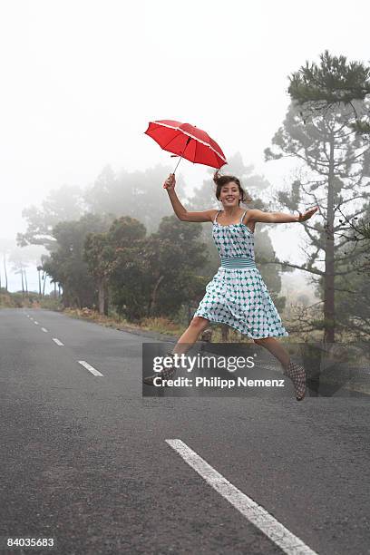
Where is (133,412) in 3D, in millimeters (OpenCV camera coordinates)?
(-550, 1445, 6230)

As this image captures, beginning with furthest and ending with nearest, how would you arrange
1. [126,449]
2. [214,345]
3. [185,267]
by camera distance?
[185,267] > [214,345] > [126,449]

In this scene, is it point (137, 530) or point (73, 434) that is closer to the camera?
point (137, 530)

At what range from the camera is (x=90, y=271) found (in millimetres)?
35625

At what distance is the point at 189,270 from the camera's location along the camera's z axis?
26625 mm

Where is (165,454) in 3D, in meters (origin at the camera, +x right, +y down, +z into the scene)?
(-0.15, 1.38, 4.52)

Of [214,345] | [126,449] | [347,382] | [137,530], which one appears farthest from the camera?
[214,345]

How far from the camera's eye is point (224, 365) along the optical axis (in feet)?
36.8

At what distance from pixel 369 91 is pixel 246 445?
1119cm

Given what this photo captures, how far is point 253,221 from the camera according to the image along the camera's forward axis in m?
5.09

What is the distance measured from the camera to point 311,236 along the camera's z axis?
898 inches

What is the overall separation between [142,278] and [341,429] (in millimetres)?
21992

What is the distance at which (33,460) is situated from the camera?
4.33 meters

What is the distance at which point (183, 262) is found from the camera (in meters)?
27.2

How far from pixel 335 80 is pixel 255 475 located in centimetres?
1208

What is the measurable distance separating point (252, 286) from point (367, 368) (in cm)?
510

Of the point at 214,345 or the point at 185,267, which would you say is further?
the point at 185,267

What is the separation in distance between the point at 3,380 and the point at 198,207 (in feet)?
187

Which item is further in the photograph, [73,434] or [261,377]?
[261,377]

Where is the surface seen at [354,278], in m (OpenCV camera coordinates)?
(7.96, 0.06, 27.34)

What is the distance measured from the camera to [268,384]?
8.55 meters

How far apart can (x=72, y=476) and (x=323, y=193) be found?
75.3ft

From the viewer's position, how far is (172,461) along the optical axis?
14.3 feet
